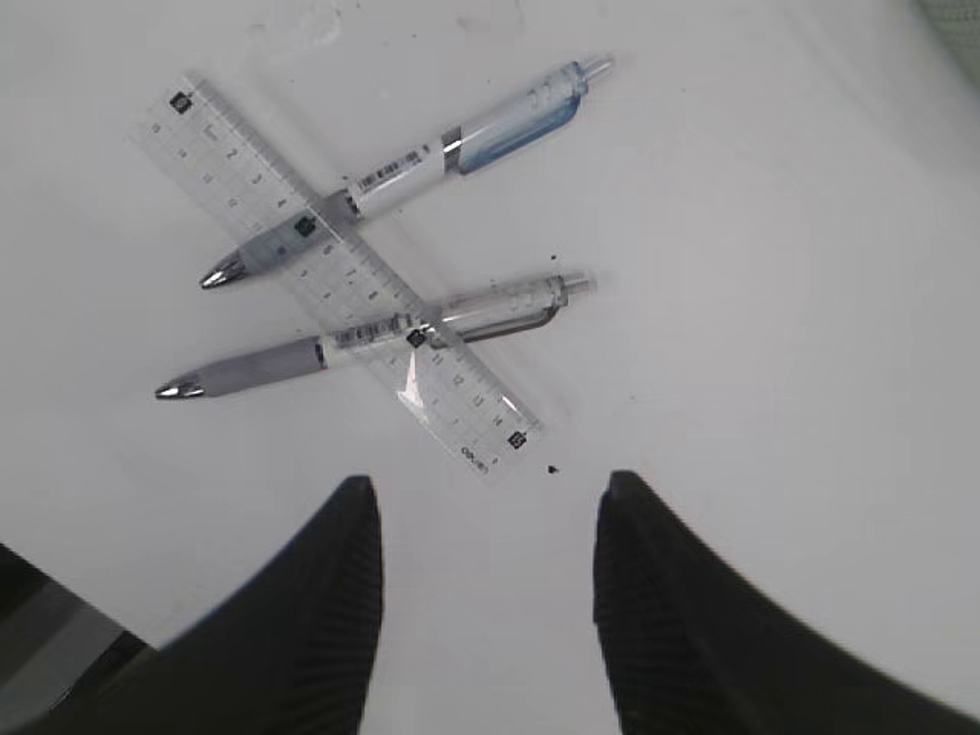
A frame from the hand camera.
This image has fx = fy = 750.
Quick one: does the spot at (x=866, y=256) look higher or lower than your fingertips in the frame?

Higher

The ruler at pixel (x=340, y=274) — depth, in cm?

24.3 cm

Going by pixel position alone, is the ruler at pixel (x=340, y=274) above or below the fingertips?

Above

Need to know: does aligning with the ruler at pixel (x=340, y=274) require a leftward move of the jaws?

Yes

